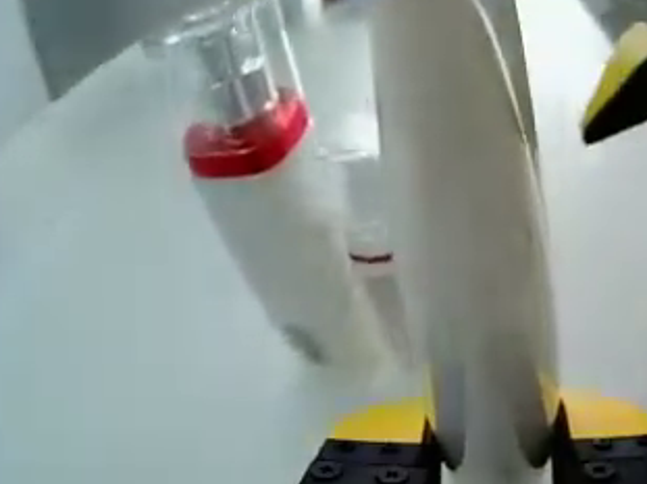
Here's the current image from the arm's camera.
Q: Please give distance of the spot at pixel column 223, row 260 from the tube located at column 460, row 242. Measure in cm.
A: 25.3
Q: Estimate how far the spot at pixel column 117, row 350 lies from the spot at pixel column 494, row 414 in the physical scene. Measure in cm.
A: 26.0
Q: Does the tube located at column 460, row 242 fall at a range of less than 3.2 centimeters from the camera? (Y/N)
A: N
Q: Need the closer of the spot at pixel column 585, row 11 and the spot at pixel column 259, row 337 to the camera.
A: spot at pixel column 259, row 337
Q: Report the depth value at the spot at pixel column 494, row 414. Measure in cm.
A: 7.5
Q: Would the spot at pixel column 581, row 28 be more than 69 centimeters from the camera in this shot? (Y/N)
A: N
